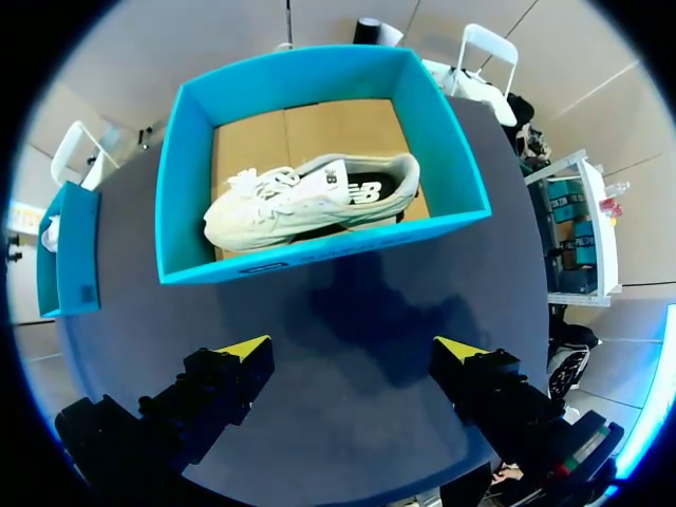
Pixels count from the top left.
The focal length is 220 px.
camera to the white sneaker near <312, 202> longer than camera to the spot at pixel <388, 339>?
No
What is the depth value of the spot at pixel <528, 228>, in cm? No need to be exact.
The camera is 39 cm from the spot at pixel <528, 228>.
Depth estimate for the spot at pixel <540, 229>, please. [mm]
Approximately 1012 mm.
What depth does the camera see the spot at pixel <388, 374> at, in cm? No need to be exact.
Depth: 33 cm.
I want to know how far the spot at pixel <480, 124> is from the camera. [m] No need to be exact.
It's roughly 0.40 m from the lens.
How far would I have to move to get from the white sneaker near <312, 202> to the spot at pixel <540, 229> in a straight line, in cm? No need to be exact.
Just about 145 cm.
